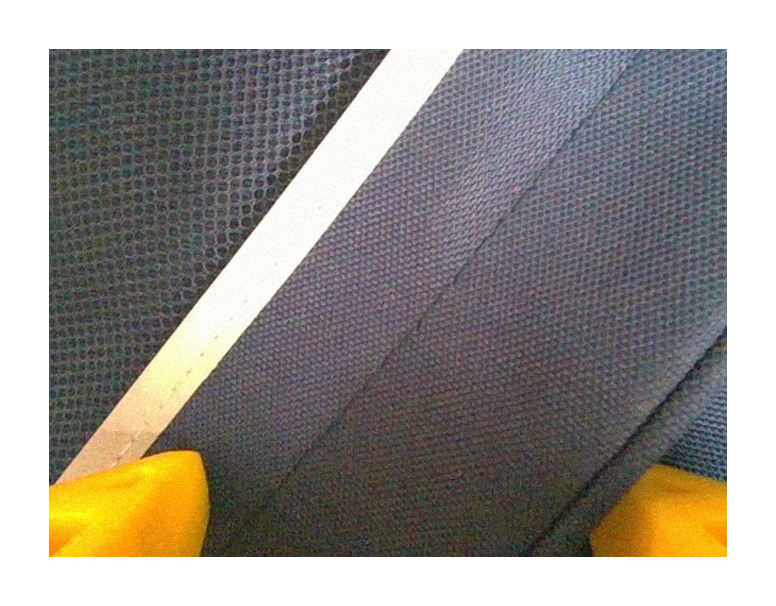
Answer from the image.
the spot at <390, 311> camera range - 86 mm.
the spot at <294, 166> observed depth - 91 mm.
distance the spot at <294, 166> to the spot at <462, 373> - 42 mm.
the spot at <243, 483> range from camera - 92 mm.
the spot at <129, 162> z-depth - 99 mm.
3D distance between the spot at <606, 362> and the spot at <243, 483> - 58 mm.
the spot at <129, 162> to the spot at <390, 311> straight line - 54 mm.
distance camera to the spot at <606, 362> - 77 mm.
